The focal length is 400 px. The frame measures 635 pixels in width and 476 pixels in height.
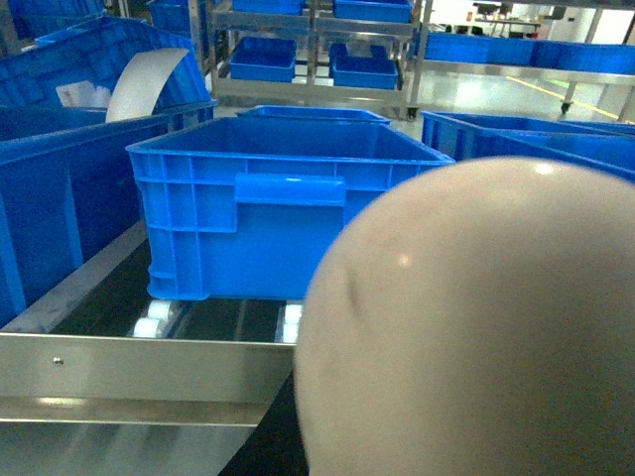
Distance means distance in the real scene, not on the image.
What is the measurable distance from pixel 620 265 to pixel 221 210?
36.9 cm

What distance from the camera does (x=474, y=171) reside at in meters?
0.08

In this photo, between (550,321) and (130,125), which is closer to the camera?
(550,321)

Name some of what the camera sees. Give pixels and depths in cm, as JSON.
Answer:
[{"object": "cream tray", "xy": [476, 327], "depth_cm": 6.1}]

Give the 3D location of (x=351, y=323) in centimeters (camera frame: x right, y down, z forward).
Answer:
(0.5, 1.4, 7.1)

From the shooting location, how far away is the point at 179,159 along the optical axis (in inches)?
14.65

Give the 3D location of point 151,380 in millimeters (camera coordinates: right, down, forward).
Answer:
(-157, 120, 353)

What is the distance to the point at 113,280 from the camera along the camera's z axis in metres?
0.44

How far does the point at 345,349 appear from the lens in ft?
0.23

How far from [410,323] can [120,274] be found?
18.35 inches

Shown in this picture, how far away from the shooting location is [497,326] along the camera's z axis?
2.38 inches

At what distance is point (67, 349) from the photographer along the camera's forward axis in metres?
0.34

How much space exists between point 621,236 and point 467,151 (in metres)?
0.88

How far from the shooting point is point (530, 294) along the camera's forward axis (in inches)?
2.38

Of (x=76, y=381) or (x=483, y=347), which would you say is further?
(x=76, y=381)

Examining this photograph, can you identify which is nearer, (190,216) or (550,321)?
(550,321)

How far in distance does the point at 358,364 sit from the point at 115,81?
856 millimetres

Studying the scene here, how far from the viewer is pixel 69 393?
0.36 m
